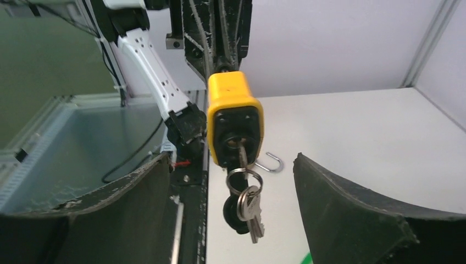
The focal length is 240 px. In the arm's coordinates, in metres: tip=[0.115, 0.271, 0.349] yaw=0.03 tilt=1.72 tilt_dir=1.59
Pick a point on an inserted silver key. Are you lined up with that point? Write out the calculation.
Inserted silver key: pixel (242, 150)
Where the gripper would land if lowered straight down: below the picture
Gap right in the picture: about 0.007 m
Gap up in the picture: about -0.018 m (measured in the arm's xy plane; from this camera angle, the point appears above the landing spot)
Picture right, in the arm's axes = (cos(yaw), sin(yaw)) = (cos(0.03), sin(0.03)) = (1.000, 0.030)
Picture up, in the arm's axes = (-sin(yaw), cos(yaw)) = (-0.030, 1.000)
Move = gap right * picture right + gap up * picture up = 0.007 * (1.000, 0.030) + (-0.018) * (-0.030, 1.000) = (0.008, -0.018) m
New position = tip + move = (0.115, 0.271) + (0.008, -0.018) = (0.123, 0.253) m
Length of the move = sqrt(0.008^2 + (-0.018)^2) = 0.01970 m
Lined up (within 0.02 m)? 0.01970 < 0.02, so yes
